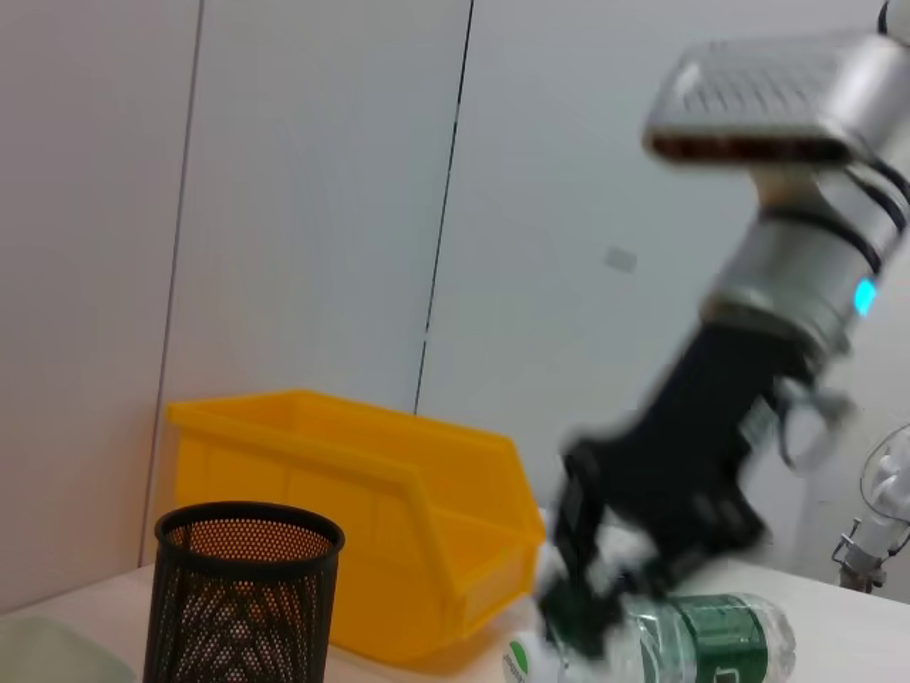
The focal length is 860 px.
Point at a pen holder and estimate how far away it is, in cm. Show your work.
Pixel: (245, 589)
Edge pixels: (153, 588), (333, 603)
Span in the image = sqrt((333 - 153)^2 + (603 - 588)^2) = 181 px
Real span ≈ 7.5 cm
Distance = focal length * real span / span in the image = 860 * 7.5 / 181 = 35.6 cm
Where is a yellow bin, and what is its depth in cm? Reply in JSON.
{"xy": [357, 498], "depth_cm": 48.7}
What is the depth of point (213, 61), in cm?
57.4
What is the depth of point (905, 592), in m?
2.233
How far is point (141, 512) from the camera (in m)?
0.585
